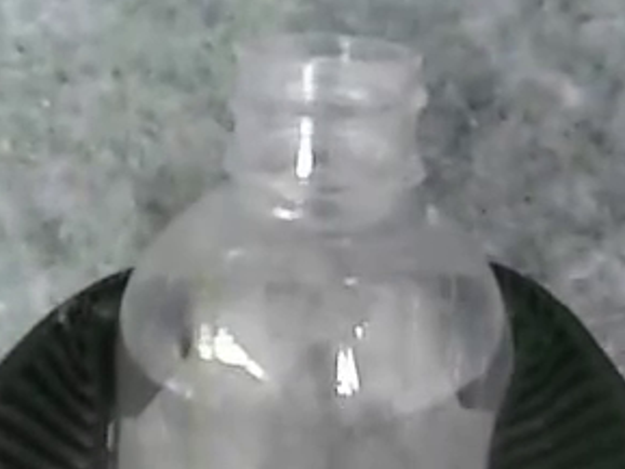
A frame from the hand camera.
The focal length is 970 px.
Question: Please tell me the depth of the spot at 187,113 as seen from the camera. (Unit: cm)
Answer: roughly 12 centimetres

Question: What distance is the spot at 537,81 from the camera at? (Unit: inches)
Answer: roughly 5 inches

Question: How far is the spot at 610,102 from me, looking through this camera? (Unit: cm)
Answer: roughly 12 centimetres

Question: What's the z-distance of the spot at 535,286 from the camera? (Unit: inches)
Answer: roughly 5 inches

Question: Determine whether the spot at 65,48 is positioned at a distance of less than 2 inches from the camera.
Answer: no

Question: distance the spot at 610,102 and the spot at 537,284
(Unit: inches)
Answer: roughly 1 inch

